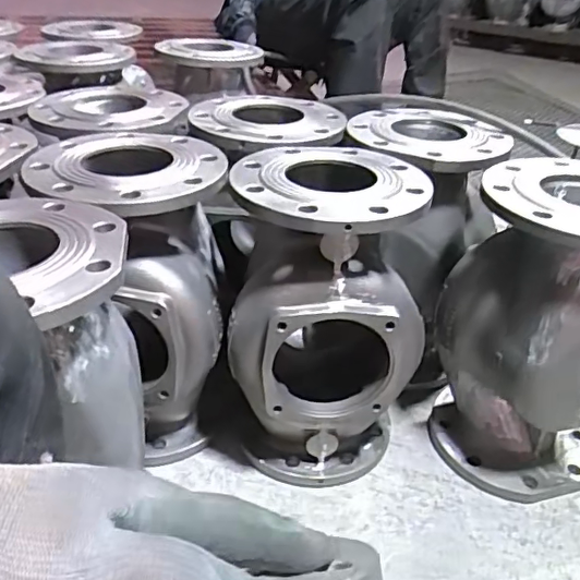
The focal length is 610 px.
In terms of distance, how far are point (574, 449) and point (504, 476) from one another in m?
0.11

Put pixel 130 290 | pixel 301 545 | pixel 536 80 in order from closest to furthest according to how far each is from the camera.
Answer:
pixel 301 545, pixel 130 290, pixel 536 80

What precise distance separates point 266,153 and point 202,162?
0.08 m

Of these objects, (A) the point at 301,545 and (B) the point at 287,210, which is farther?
(B) the point at 287,210

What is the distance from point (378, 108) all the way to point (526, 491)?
537 mm

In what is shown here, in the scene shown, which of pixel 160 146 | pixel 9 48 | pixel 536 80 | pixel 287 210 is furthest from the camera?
pixel 536 80

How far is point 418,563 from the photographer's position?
67.3 cm

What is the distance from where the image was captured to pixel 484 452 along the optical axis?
0.79 meters

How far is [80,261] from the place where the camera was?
0.48 metres

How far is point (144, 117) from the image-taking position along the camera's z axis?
835mm

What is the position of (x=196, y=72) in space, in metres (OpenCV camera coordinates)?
(-0.178, -0.416, 1.172)

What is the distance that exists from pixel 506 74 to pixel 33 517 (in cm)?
236.8

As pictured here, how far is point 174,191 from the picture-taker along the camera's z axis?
0.60m

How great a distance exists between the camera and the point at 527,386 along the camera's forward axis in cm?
66.4

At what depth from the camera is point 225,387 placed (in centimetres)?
73.5

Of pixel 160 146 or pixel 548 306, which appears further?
pixel 160 146

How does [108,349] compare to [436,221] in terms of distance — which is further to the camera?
[436,221]

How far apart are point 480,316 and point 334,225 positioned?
239 mm

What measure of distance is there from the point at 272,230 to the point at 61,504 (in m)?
0.57

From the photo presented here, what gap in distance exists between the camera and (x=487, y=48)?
104.88 inches

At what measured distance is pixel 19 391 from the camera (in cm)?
30.5

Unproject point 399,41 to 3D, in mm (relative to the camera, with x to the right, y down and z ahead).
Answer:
(313, -708, 1751)

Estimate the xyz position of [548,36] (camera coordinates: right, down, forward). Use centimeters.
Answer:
(102.0, -99.9, 241.6)
